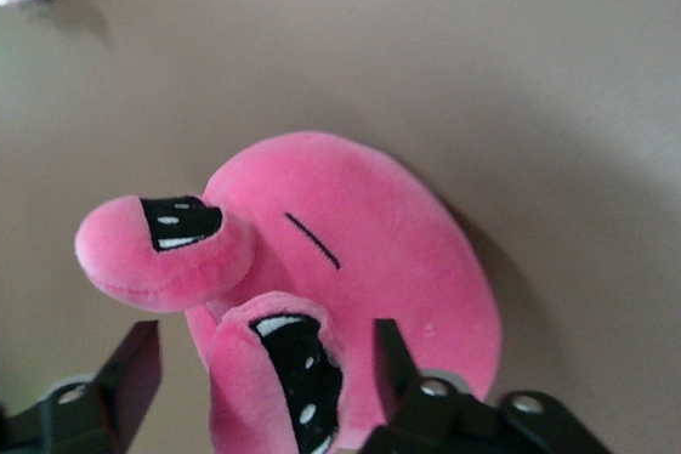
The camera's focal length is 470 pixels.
For the pink toy at (311, 238) versus the ear at (157, 254), closer to the camera is the ear.
The real width of the ear at (157, 254) is roughly 0.043 metres.
End to end, the ear at (157, 254) spans about 0.063 metres.
